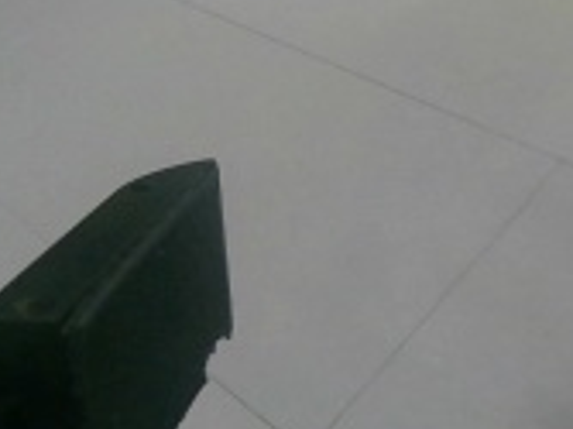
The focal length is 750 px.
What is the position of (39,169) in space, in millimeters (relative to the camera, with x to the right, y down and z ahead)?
(-68, -13, 232)

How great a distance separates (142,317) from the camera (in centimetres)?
8.0

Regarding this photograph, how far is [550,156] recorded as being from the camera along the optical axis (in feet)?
0.59

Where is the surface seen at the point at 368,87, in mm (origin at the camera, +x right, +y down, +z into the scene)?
(25, -37, 219)

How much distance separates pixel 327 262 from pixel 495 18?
0.10 meters

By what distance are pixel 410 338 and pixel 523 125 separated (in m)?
0.07

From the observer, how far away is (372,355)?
0.522 ft

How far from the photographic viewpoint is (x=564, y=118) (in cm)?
18.8

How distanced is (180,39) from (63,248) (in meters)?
0.19

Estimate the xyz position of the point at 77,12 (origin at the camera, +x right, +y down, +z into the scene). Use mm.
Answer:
(-74, -75, 291)

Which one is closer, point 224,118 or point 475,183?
point 475,183

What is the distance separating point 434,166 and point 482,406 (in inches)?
2.69

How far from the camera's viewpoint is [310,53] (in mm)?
237

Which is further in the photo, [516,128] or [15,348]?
[516,128]

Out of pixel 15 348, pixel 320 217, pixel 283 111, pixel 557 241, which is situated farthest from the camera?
pixel 283 111

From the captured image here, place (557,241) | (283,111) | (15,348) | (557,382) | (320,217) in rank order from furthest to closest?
(283,111), (320,217), (557,241), (557,382), (15,348)

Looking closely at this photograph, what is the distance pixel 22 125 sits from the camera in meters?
0.25

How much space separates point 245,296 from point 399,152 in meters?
0.06

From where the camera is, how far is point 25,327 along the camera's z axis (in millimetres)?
70

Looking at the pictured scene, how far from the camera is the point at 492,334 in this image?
0.15 meters

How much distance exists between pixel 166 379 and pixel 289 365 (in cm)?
8.1

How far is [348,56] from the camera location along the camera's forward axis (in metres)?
0.23

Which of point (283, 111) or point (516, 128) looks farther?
point (283, 111)
